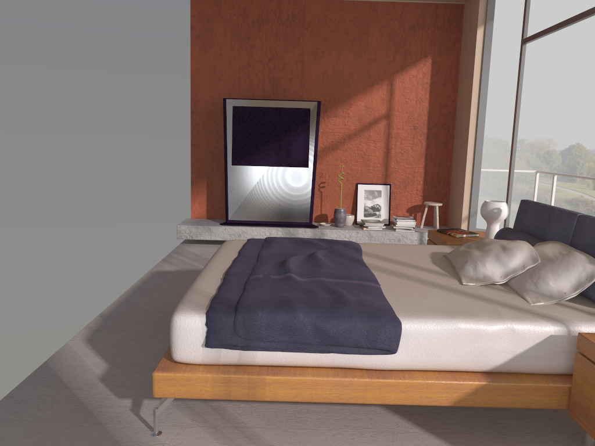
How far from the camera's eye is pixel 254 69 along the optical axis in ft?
22.0

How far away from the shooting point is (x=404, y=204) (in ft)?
22.9

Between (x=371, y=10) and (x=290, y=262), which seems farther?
(x=371, y=10)

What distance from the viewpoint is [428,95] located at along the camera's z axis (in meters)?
6.74

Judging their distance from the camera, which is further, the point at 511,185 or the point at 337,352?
the point at 511,185

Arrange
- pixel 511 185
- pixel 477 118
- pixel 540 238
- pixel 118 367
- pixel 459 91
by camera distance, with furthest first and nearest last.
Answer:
pixel 459 91, pixel 477 118, pixel 511 185, pixel 540 238, pixel 118 367

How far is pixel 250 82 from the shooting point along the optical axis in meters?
6.72

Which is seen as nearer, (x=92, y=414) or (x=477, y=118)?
(x=92, y=414)

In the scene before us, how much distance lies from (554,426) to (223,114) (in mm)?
5030

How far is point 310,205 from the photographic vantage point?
6.50 meters

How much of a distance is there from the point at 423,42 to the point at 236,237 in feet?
11.4

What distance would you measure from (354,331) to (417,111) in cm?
504

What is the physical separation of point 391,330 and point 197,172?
16.6 feet

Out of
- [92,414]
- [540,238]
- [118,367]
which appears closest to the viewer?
[92,414]

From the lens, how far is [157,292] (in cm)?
453

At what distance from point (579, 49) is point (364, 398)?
72.7ft

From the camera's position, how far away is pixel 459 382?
2.33 meters

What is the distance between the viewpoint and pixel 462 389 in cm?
233

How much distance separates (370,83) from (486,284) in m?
4.34

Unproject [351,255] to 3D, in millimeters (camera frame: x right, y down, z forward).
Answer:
(376, 223, 3567)

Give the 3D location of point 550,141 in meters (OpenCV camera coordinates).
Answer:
(10.40, -3.35, 21.18)

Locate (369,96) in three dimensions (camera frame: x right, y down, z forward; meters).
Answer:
(0.95, -1.65, 6.74)

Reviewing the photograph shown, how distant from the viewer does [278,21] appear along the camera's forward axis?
21.6 ft
